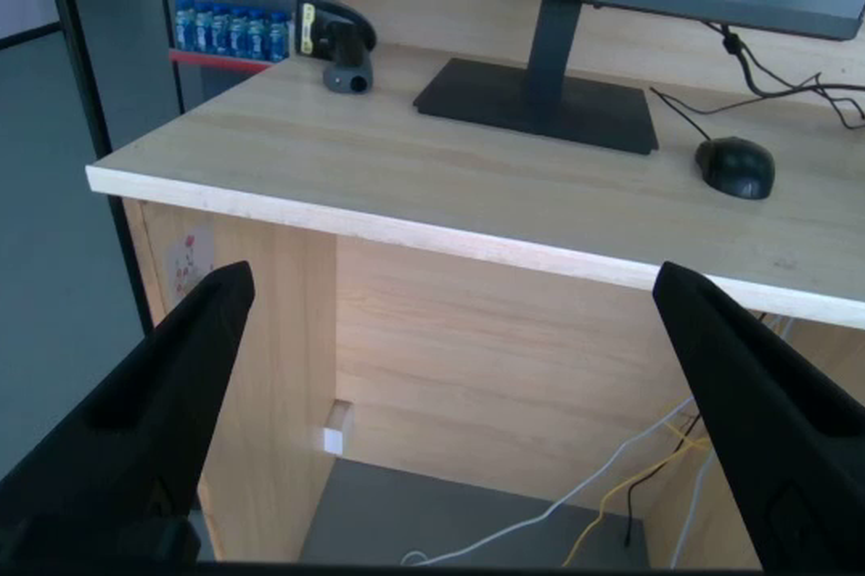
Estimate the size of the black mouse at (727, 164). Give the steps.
True span ≈ 6.6 cm
Opposite edges: (695, 157), (774, 176)
Span in pixels = sqrt((774 - 695)^2 + (176 - 157)^2) = 81 px
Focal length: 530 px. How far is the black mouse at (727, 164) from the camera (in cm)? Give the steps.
Distance = focal length * true span / span in pixels = 530 * 6.6 / 81 = 43.2 cm
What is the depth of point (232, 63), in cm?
134.6
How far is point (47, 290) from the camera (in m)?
1.705
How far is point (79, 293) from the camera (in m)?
1.701
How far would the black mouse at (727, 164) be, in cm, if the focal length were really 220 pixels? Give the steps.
Distance = focal length * true span / span in pixels = 220 * 6.6 / 81 = 17.9 cm
